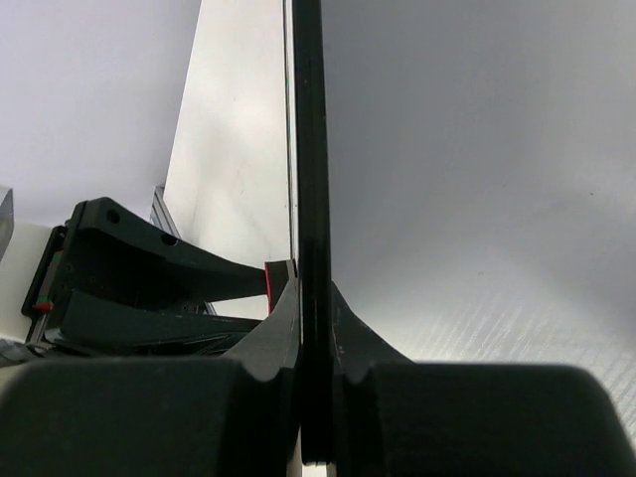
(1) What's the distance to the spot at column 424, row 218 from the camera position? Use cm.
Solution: about 24.4cm
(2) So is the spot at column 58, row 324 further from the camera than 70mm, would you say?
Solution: yes
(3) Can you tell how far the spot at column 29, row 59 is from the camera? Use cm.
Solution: about 63.6cm
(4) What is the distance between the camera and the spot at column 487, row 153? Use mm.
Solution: about 211mm
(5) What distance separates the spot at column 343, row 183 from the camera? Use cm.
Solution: about 31.2cm
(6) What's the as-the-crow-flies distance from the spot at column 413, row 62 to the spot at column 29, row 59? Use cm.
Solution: about 68.7cm
